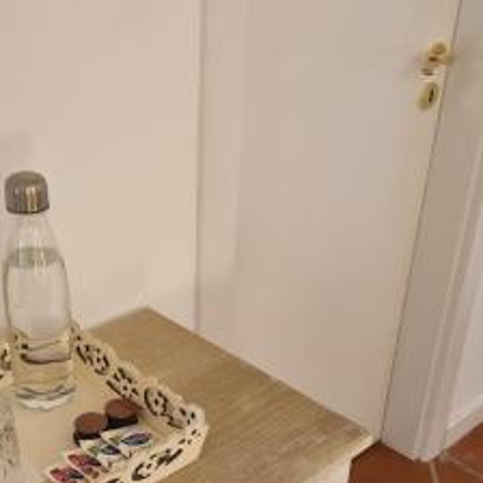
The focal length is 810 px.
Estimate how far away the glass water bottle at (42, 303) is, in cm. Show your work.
Edge pixels: (20, 170), (48, 405)
Actual size ≈ 28.4 cm
Size in the image = √((48 - 20)² + (405 - 170)²) = 237 px
Distance = focal length × actual size / size in the image = 810 × 28.4 / 237 = 97.1 cm
